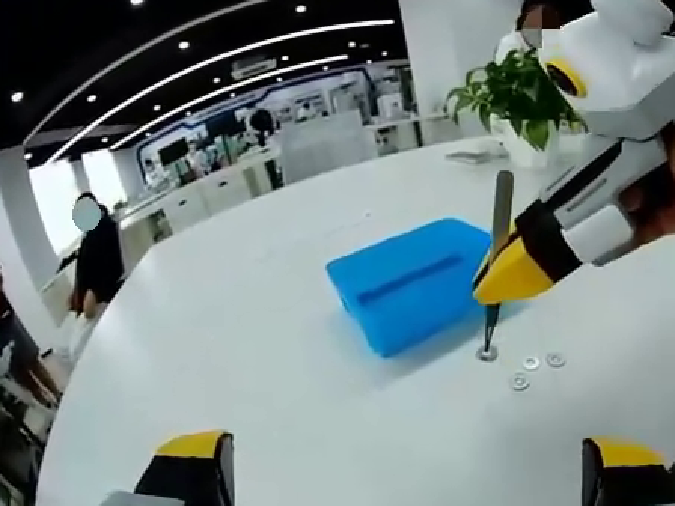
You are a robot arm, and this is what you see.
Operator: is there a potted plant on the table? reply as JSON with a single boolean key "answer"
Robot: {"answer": true}
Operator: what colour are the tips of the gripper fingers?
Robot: yellow and black
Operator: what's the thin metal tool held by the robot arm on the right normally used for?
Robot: picking up small objects
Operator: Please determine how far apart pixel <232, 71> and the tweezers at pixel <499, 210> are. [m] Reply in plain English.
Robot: The distance from pixel <232, 71> to the tweezers at pixel <499, 210> is 5.704 m.
